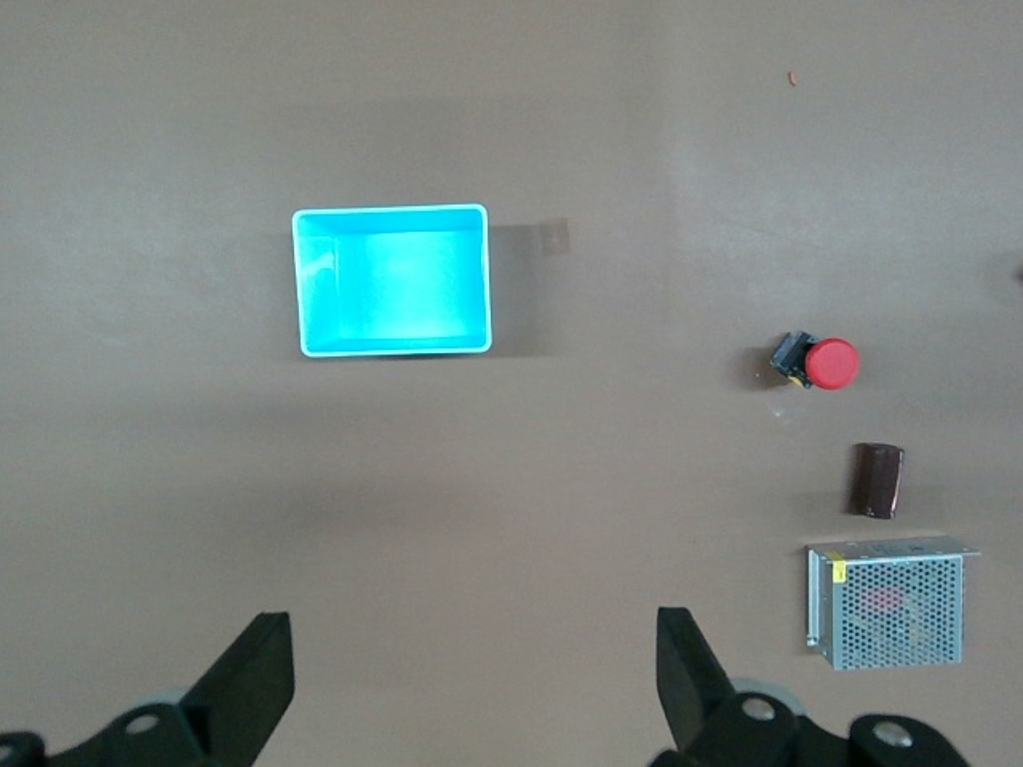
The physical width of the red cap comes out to 1.5 in.
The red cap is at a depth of 17.8 in.
